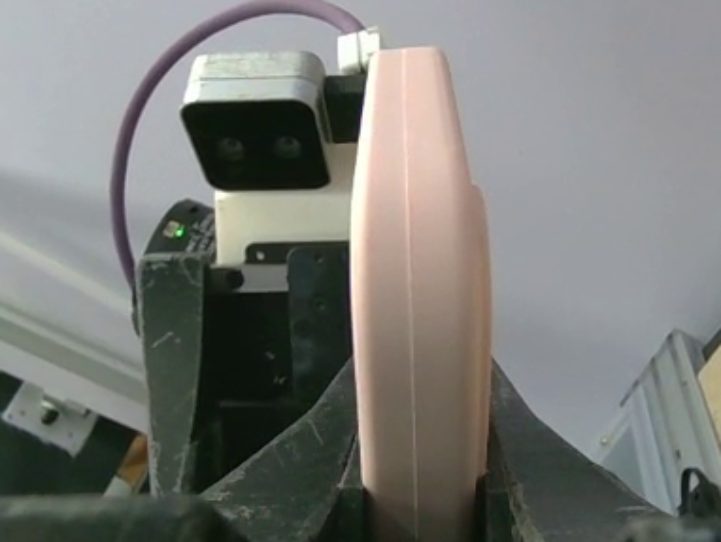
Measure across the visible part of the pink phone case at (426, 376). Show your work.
Actual size ≈ 1.4 cm
Edge pixels: (355, 376), (489, 376)
Apparent size = 489 - 355 = 134 px
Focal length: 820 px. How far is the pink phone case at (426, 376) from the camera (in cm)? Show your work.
Depth = focal length * actual size / apparent size = 820 * 1.4 / 134 = 8.6 cm
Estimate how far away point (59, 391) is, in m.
1.154
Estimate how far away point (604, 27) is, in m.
0.661
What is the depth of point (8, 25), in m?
0.777
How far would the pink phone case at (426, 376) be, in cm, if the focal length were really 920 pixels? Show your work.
Depth = focal length * actual size / apparent size = 920 * 1.4 / 134 = 9.6 cm
